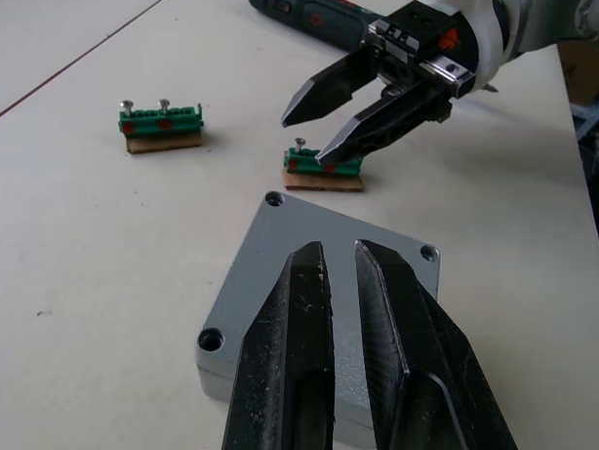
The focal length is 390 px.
Give me the range from the camera to the spot at pixel (420, 11). Answer in a sentence.
=> The spot at pixel (420, 11) lies at roughly 21.1 cm from the camera.
Compute the depth of the lid @ (250, 283) in camera coordinates. Tell me briefly.
=> The depth of the lid @ (250, 283) is 14.2 cm.
hey which is further back, the spot at pixel (71, 102) or the spot at pixel (391, 139)
Answer in a sentence.
=> Between the spot at pixel (391, 139) and the spot at pixel (71, 102), the one that lies farther from the camera is the spot at pixel (71, 102).
Quick check: how far is the spot at pixel (111, 201) from the lid @ (250, 283)? Answer in a sentence.
=> distance from the spot at pixel (111, 201) to the lid @ (250, 283) is roughly 11.6 cm
